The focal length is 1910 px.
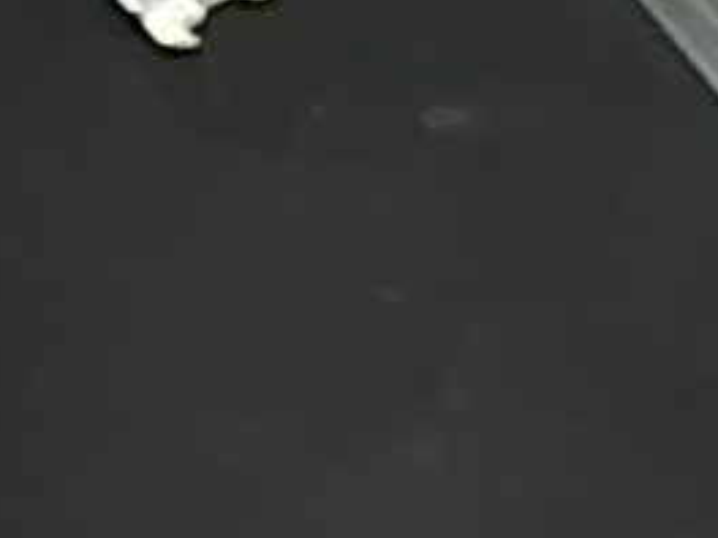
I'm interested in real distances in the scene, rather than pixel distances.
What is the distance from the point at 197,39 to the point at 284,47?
0.073 ft

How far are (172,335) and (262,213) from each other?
0.129ft

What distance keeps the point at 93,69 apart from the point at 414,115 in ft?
0.268

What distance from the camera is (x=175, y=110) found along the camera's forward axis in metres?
0.475

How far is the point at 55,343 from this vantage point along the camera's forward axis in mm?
448

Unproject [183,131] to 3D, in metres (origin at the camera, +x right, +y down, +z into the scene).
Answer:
(-0.044, -0.034, 0.473)

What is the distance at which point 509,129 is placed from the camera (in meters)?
0.471

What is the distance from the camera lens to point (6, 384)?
442mm

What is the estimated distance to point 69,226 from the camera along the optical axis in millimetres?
462

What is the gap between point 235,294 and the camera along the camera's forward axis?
1.493 ft

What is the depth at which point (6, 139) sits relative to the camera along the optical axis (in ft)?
1.537

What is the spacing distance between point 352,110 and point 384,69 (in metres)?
0.014

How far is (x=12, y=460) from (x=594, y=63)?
0.175 meters

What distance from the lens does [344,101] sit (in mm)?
478

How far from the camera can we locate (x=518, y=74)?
480mm

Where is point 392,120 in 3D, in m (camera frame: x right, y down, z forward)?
(0.008, -0.037, 0.475)

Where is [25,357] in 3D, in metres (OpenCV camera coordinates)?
(-0.079, 0.021, 0.446)
